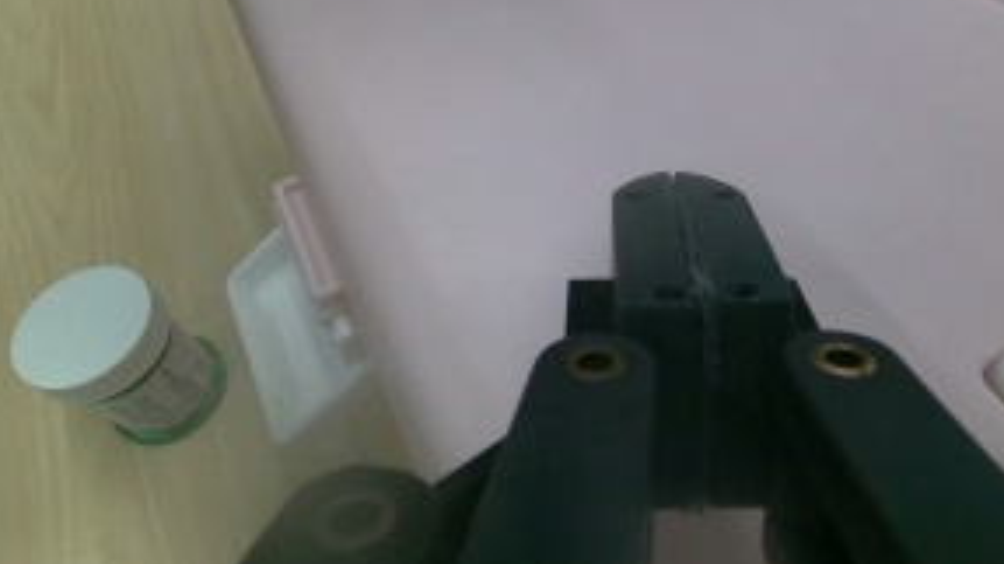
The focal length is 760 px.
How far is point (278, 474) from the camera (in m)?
0.250
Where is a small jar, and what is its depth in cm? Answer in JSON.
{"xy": [106, 355], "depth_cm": 21.9}
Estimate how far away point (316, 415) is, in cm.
15.4
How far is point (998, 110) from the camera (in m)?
0.113
